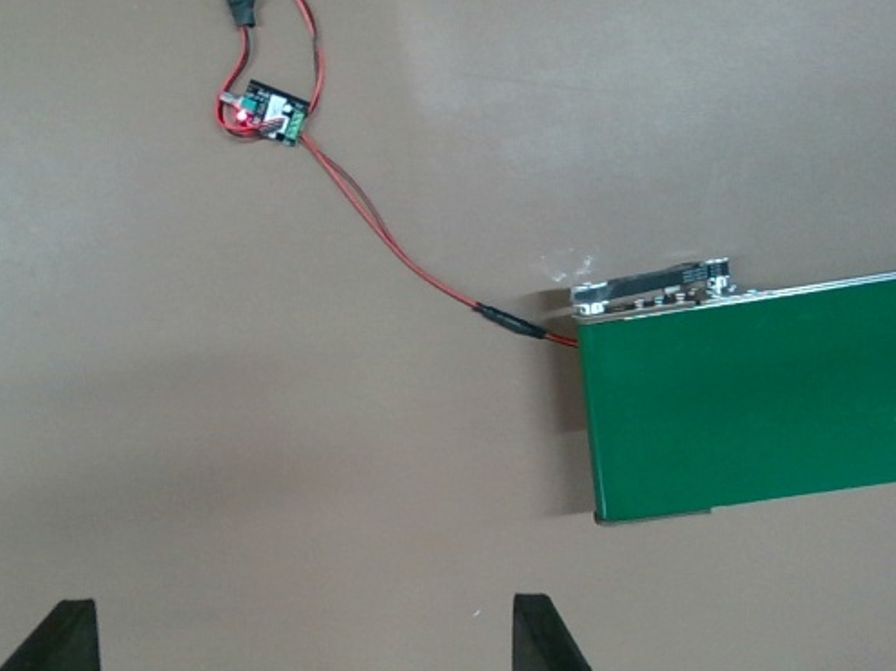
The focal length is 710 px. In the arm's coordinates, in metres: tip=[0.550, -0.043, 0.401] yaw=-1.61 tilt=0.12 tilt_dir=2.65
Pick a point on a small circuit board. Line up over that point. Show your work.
Small circuit board: pixel (278, 113)
Spot straight below the gripper: (367, 326)
Offset right in the picture ≈ -0.064 m
Offset up in the picture ≈ 0.165 m
Picture right, in the arm's axes = (cos(yaw), sin(yaw)) = (cos(-1.61), sin(-1.61)) = (-0.039, -0.999)
Picture up, in the arm's axes = (-sin(yaw), cos(yaw)) = (0.999, -0.039)
Move = offset right × picture right + offset up × picture up = -0.064 × (-0.039, -0.999) + 0.165 × (0.999, -0.039) = (0.167, 0.058) m
Goal = tip + move = (0.550, -0.043) + (0.167, 0.058) = (0.717, 0.015) m
Distance to move = √(0.167² + 0.058²) = 0.177 m
Lined up to begin with (within 0.02 m)? 0.177 ≥ 0.02, so no
